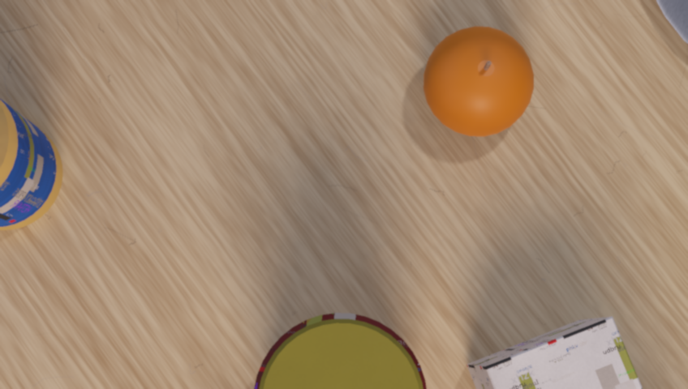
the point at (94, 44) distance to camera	606mm
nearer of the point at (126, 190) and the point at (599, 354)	The point at (599, 354)
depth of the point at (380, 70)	607mm
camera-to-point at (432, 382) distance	581mm
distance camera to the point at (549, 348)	516mm
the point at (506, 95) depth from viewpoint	553mm
